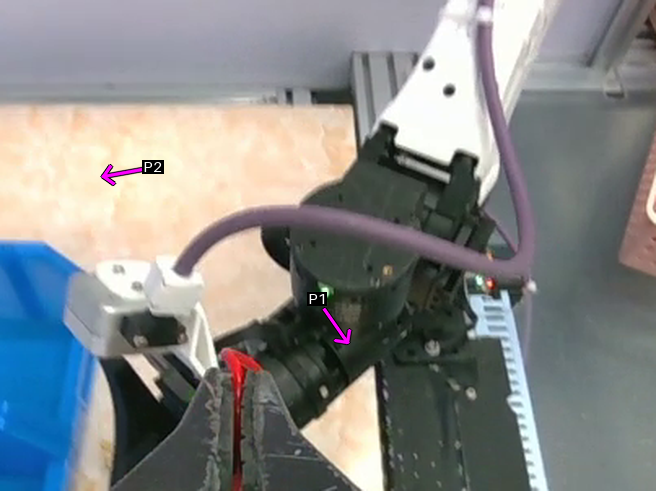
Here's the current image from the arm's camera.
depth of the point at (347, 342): 0.353 m
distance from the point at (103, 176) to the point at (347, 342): 0.486 m
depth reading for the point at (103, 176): 0.748 m
